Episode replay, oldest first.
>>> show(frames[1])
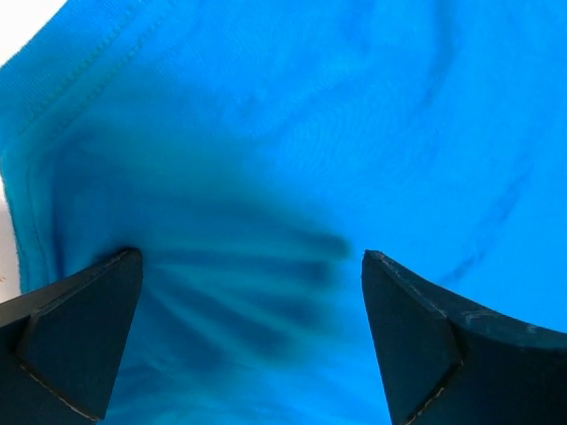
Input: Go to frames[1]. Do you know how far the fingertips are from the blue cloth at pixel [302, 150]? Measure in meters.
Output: ~0.045 meters
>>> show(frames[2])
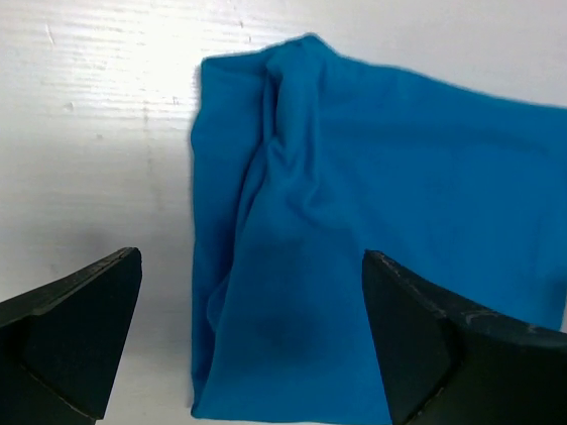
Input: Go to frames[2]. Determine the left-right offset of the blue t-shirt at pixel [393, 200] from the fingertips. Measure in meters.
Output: right: 0.076 meters
